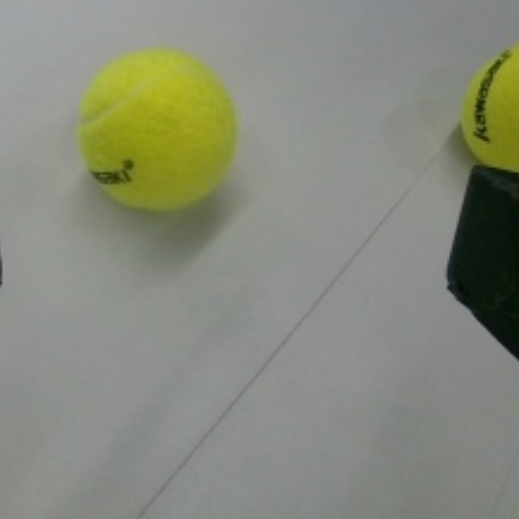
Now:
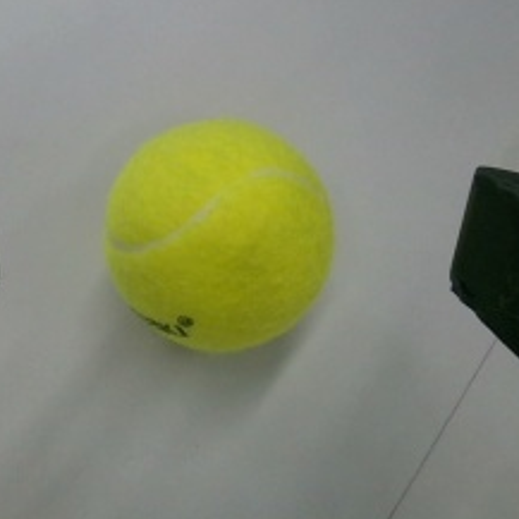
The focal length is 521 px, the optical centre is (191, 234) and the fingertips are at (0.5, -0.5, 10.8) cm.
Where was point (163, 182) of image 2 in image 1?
[115, 73]
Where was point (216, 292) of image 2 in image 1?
[147, 137]
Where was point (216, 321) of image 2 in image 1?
[148, 161]
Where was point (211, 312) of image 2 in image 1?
[145, 152]
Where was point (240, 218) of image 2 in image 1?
[163, 89]
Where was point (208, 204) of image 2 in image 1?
[143, 81]
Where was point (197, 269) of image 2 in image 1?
[135, 121]
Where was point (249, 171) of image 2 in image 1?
[170, 64]
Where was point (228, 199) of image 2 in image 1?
[155, 78]
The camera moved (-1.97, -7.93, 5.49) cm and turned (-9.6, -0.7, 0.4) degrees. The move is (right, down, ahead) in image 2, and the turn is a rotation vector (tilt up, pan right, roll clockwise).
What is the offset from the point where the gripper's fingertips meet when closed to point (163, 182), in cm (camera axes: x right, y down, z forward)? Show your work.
Match in image 1: (115, 73)
Lens distortion: small
Without the rotation = (115, 73) rotated by (9.6, 0.7, -0.4) degrees = (115, -28)
Parallax in y = -28 - 182 = -210 px
Pixels from centre = -28 - 234 = -262 px
Depth = (focal length * move down - pixels from centre * move ahead) / parallax = (521 * (-7.93) - (-262) * 5.49) / (-210) = (-4131.53 - (-1438.38)) / (-210) = -2693.15 / (-210) = 12.8 cm
Right of the camera = (x - centre x) * depth / focal length = (163 - 191) * 12.8 / 521 = -0.7 cm
Down from the camera = (y - centre y) * depth / focal length = (182 - 234) * 12.8 / 521 = -1.3 cm
Offset = (right, down, depth) - fingertips = (-0.7, -1.3, 12.8) - (0.5, -0.5, 10.8) = (-1.2, -0.8, 2.0) cm
If I closed now, would that point be between the fingertips? no
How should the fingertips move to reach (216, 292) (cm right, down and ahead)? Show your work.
Match in image 1: (147, 137)
Lens distortion: small
Without the rotation = (147, 137) rotated by (9.6, 0.7, -0.4) degrees = (150, 43)
Parallax in y = 43 - 292 = -249 px
Pixels from centre = 43 - 234 = -191 px
Depth = (focal length * move down - pixels from centre * move ahead) / parallax = (521 * (-7.93) - (-191) * 5.49) / (-249) = (-4131.53 - (-1048.59)) / (-249) = -3082.94 / (-249) = 12.4 cm
Right of the camera = (x - centre x) * depth / focal length = (216 - 191) * 12.4 / 521 = 0.6 cm
Down from the camera = (y - centre y) * depth / focal length = (292 - 234) * 12.4 / 521 = 1.4 cm
Offset = (right, down, depth) - fingertips = (0.6, 1.4, 12.4) - (0.5, -0.5, 10.8) = (0.1, 1.9, 1.6) cm
If I closed now, would that point be between the fingertips? no
